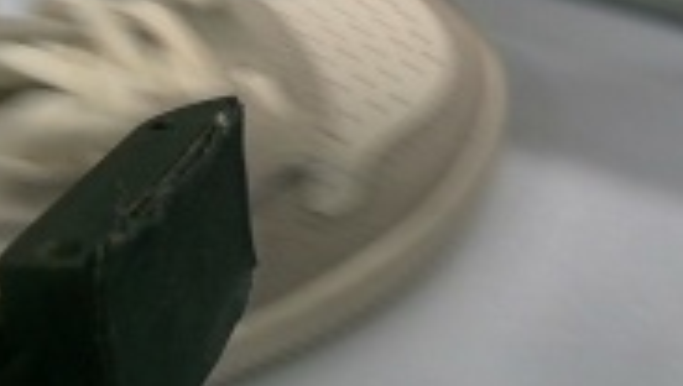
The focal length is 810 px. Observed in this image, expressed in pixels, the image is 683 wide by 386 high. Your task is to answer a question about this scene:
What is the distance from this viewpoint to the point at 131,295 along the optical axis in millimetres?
72

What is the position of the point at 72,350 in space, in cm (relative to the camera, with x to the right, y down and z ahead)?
(-2.0, 1.2, 6.9)

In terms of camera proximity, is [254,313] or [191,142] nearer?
[191,142]

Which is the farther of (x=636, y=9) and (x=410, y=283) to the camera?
(x=636, y=9)

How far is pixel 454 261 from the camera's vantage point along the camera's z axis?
0.590 feet

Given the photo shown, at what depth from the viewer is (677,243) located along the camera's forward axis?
176 mm

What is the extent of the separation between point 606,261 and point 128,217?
0.129 meters

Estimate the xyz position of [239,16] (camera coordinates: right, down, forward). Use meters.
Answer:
(-0.019, -0.033, 0.155)

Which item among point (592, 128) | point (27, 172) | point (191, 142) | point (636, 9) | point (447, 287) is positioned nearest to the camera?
point (191, 142)

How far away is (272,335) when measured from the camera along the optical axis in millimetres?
158

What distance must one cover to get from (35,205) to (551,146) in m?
0.123

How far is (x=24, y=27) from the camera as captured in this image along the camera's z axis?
136mm

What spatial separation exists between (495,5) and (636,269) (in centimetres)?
9.0

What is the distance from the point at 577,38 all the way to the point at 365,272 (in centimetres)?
10.0

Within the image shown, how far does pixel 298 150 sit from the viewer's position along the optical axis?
14.3 cm

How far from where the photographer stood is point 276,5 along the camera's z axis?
0.170m

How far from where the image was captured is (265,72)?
149mm

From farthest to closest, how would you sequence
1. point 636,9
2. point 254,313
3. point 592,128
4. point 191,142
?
point 636,9, point 592,128, point 254,313, point 191,142

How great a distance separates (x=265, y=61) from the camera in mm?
150

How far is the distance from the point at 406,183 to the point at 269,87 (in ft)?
0.108

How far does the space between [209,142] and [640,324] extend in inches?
4.52

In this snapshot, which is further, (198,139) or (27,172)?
(27,172)

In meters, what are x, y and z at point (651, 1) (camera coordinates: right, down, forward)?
(0.089, -0.054, 0.217)
